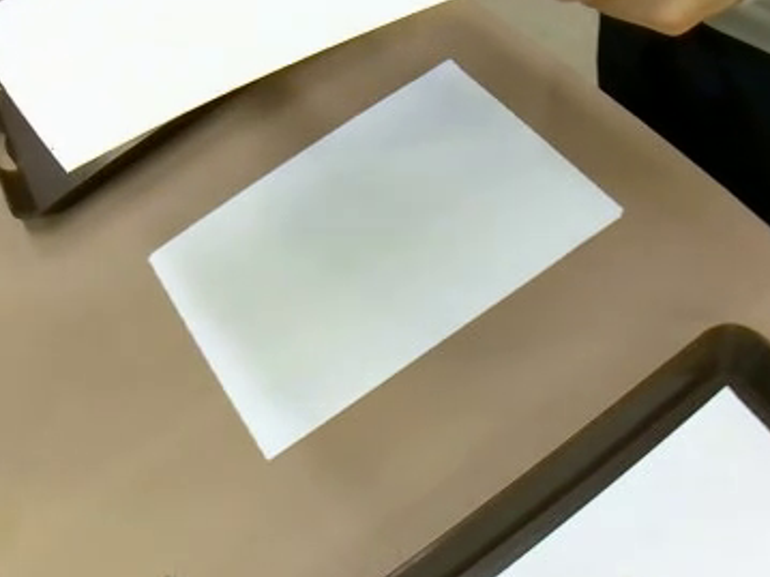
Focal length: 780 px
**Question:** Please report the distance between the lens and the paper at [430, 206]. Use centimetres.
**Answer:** 55.3

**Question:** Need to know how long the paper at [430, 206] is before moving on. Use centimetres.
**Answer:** 29.5

